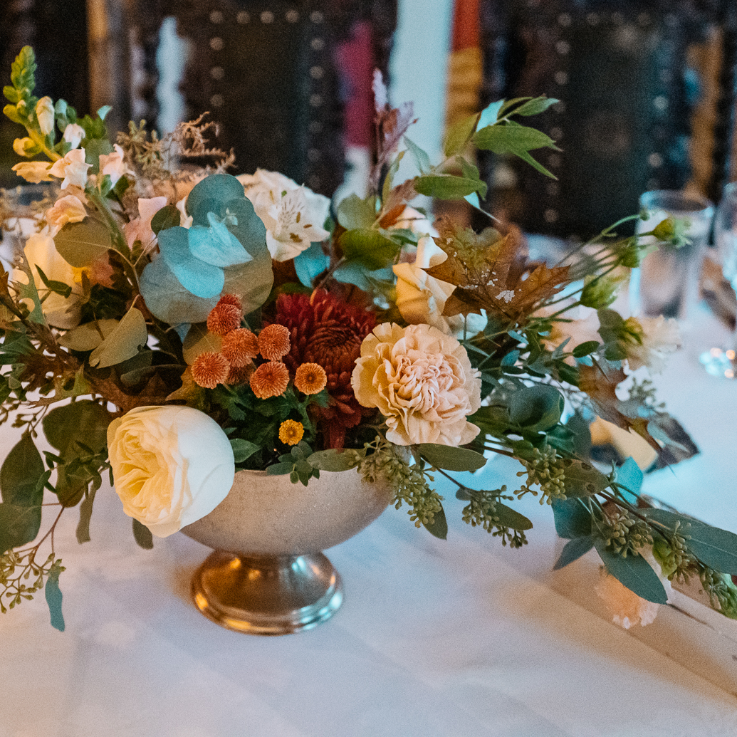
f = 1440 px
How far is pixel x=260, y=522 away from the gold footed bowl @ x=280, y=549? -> Around 1.3 inches.
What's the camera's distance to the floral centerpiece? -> Around 29.8 inches.
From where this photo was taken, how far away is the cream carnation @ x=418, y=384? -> Around 29.4 inches.
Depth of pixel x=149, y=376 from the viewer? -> Around 32.6 inches.
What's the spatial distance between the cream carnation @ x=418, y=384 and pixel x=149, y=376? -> Around 6.6 inches.
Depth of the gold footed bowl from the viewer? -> Around 33.8 inches.
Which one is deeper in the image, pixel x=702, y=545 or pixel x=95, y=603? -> Pixel x=95, y=603.
